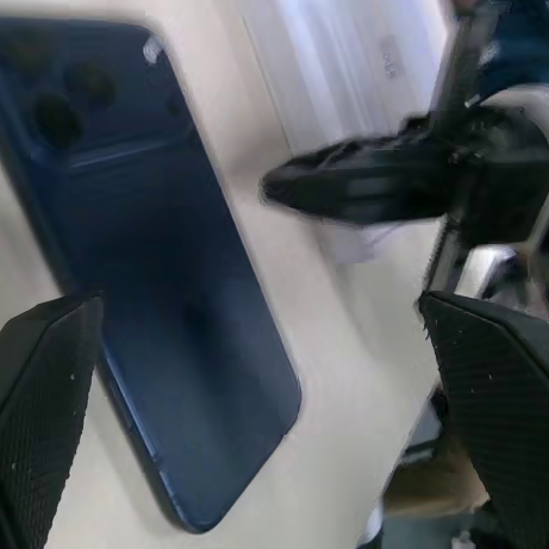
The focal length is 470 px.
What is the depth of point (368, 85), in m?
0.321
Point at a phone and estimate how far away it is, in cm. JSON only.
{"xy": [80, 99], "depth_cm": 14.5}
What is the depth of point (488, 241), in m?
0.170
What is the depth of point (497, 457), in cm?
7.3
